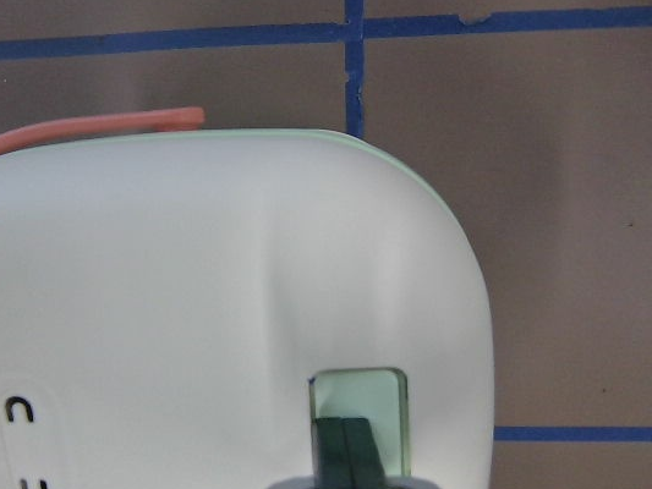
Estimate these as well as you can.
Please report the distance between the lens and point <344, 0>.
A) 30cm B) 82cm C) 18cm D) 49cm
Answer: A
closer to camera: point <434, 72> or point <45, 452>?
A) point <45, 452> B) point <434, 72>
Answer: A
Estimate depth: point <266, 124>.
A) 16cm B) 31cm C) 127cm D) 63cm
Answer: B
What is the distance between the camera and point <130, 246>?
A) 15cm B) 11cm C) 8cm D) 6cm
Answer: A
Find the distance between point <608, 393> and the camera.
A) 34cm B) 16cm
Answer: A
How far away does point <99, 179> sit from the point where this was shot?
A) 23cm B) 7cm C) 16cm D) 11cm
Answer: C
